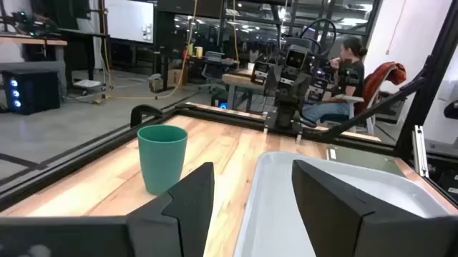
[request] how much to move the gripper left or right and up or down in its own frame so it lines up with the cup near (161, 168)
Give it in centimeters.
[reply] left by 12.0, down by 12.4
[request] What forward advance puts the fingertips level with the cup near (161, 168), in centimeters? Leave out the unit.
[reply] 22.3
